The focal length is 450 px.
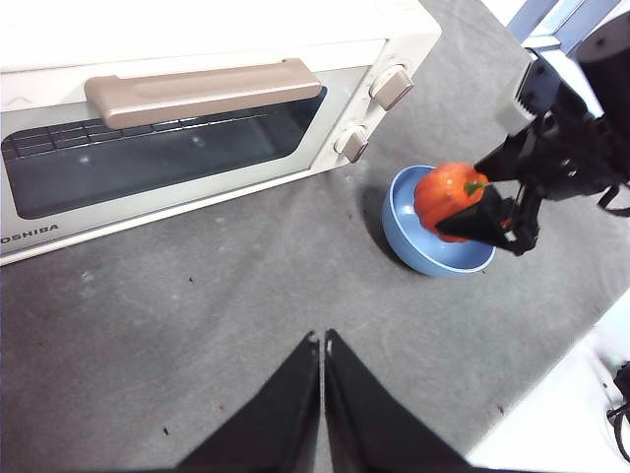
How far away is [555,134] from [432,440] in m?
0.33

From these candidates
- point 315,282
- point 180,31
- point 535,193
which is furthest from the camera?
point 315,282

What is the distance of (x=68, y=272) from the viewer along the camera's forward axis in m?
0.35

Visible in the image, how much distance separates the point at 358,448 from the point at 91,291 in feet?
1.12

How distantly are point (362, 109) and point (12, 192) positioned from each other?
0.28 m

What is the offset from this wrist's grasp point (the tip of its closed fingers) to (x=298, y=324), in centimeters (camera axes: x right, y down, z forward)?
(-2.3, 5.1, 28.6)

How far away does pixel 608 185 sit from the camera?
0.33 metres

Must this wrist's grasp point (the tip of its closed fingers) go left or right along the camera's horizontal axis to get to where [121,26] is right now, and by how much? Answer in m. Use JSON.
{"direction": "left", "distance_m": 0.103}

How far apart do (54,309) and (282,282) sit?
7.27 inches

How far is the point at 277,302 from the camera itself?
412mm

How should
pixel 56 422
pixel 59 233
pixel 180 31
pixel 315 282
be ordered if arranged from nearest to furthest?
pixel 180 31 → pixel 56 422 → pixel 59 233 → pixel 315 282

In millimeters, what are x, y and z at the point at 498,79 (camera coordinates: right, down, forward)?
(317, -285, 811)

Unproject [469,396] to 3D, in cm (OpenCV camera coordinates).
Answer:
(14.4, 15.7, 44.3)

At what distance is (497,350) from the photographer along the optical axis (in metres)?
0.49

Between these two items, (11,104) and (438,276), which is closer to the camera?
(11,104)

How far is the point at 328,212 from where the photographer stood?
493 millimetres

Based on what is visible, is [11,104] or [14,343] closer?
[11,104]

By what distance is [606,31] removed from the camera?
0.881ft

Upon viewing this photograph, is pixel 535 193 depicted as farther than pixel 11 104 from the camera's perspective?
Yes

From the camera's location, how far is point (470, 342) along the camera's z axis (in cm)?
47.8

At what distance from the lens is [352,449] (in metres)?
0.07

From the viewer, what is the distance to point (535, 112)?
33.8 cm

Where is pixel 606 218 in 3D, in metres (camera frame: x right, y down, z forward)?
(0.454, -0.030, 0.718)

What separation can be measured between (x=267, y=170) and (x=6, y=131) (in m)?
0.23

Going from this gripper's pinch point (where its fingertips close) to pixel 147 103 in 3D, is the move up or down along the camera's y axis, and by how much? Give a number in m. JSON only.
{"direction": "up", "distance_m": 0.097}

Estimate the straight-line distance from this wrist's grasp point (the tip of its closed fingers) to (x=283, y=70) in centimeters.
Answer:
21.1

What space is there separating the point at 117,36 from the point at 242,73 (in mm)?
70
